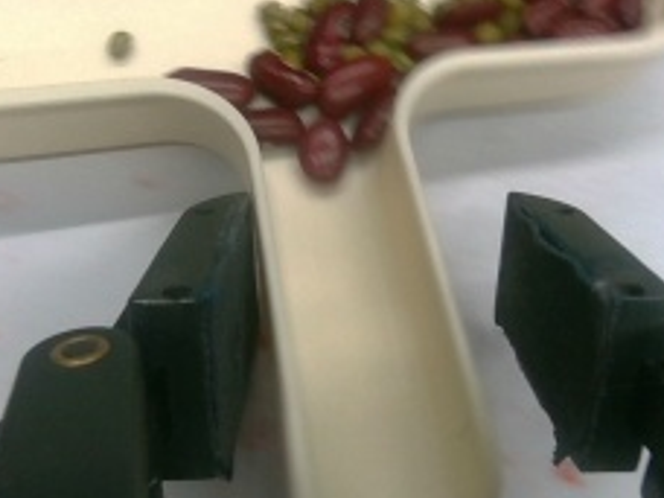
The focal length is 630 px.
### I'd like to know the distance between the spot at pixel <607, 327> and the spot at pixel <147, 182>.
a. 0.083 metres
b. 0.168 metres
a. 0.083 metres

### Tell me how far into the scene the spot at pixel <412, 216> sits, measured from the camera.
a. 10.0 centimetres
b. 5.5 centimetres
a. 10.0 centimetres

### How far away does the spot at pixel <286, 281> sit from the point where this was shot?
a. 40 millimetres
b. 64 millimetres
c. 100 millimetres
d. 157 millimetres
c. 100 millimetres

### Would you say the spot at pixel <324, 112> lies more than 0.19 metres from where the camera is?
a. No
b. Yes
a. No

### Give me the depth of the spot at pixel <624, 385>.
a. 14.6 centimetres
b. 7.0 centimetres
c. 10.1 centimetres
b. 7.0 centimetres

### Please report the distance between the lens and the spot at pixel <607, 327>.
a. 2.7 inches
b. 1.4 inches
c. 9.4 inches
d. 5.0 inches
a. 2.7 inches

